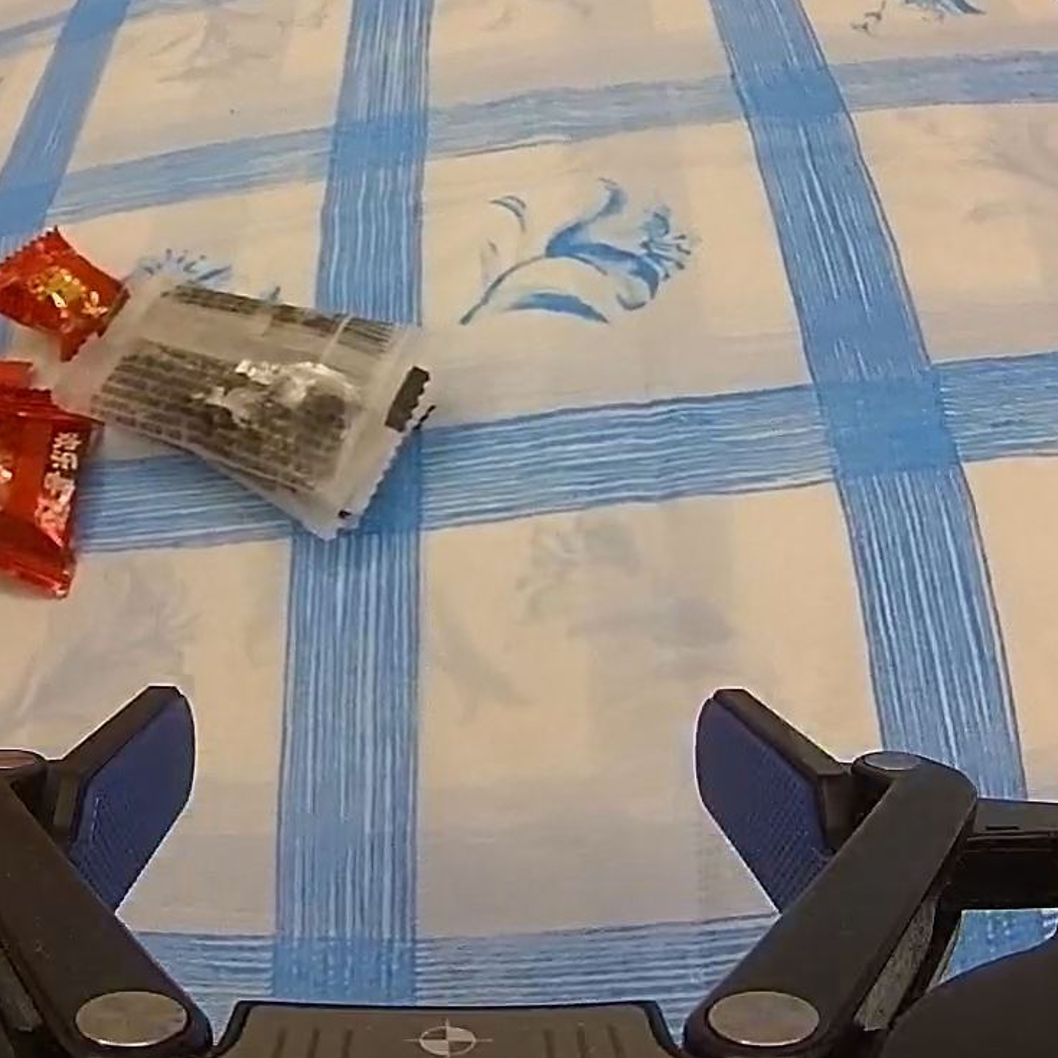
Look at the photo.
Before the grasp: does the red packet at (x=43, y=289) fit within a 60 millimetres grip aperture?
Yes
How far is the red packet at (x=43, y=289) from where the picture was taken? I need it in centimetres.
About 26.8 centimetres
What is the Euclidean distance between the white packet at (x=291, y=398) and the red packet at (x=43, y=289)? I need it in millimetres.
About 89 millimetres
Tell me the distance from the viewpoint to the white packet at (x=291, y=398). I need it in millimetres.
About 227 millimetres
